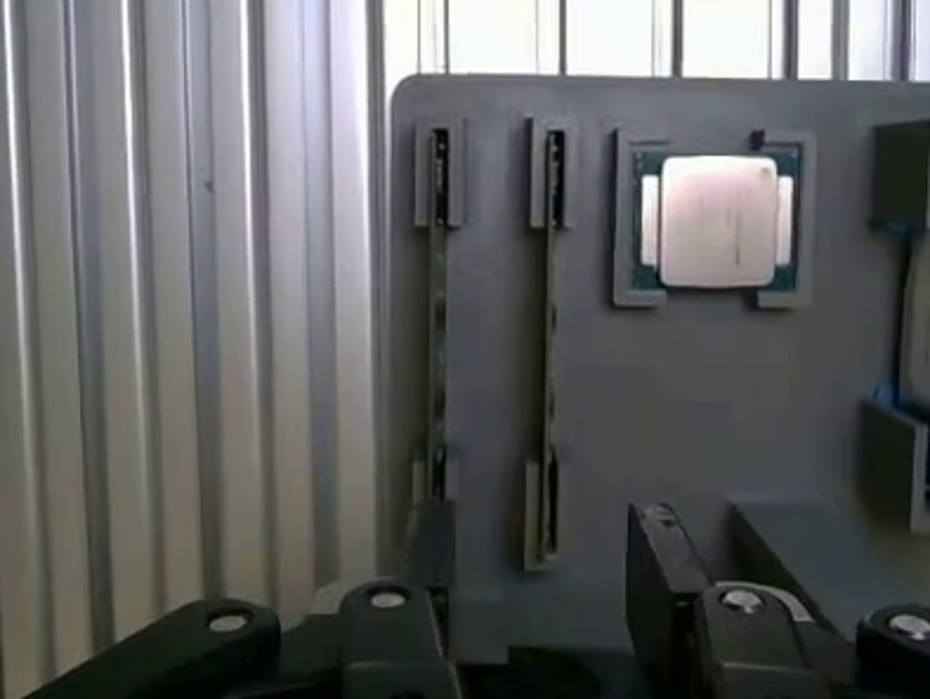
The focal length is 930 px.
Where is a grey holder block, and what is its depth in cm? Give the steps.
Position in the image: (895, 440)
Edges: (869, 402), (925, 532)
Apparent size = √((925 - 869)² + (532 - 402)²) = 142 px
Real size ≈ 4.6 cm
Depth = focal length × real size / apparent size = 930 × 4.6 / 142 = 30.1 cm
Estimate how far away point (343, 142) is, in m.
0.315
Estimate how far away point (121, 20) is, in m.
0.311
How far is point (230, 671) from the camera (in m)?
0.094
